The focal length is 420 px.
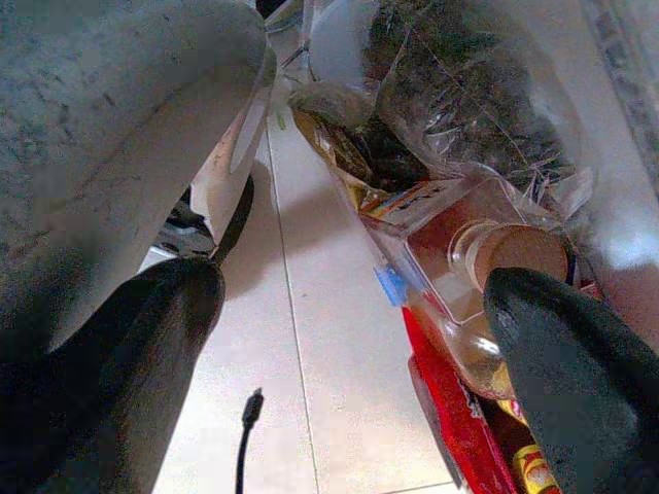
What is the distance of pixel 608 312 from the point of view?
0.237ft

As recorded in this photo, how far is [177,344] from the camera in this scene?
0.076m

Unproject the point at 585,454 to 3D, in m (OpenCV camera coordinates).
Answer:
(0.042, 0.035, 0.068)

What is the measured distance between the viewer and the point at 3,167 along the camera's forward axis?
0.066 m

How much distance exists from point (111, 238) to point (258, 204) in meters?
0.536

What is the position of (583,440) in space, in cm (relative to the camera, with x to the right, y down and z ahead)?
(4.2, 3.3, 6.9)

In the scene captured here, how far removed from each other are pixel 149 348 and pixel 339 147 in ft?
0.711

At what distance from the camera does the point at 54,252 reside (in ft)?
0.242

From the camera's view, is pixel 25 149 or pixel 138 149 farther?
pixel 138 149

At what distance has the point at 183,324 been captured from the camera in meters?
0.078

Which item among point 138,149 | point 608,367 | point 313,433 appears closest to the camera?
point 608,367

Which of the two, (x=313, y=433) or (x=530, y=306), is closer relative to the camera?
(x=530, y=306)

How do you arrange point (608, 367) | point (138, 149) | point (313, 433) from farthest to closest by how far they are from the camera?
point (313, 433) > point (138, 149) > point (608, 367)

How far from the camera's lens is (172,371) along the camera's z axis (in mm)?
76

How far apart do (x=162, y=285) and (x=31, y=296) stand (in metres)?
0.021

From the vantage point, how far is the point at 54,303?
0.075 metres

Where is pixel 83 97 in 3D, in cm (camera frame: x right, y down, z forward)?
(-4.8, -2.8, 8.1)

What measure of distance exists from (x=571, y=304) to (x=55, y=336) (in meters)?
0.094

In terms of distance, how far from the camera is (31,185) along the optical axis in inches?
2.73

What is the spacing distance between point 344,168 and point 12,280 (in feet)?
0.705

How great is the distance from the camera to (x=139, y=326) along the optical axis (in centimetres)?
6.5

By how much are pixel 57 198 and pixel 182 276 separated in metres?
0.025
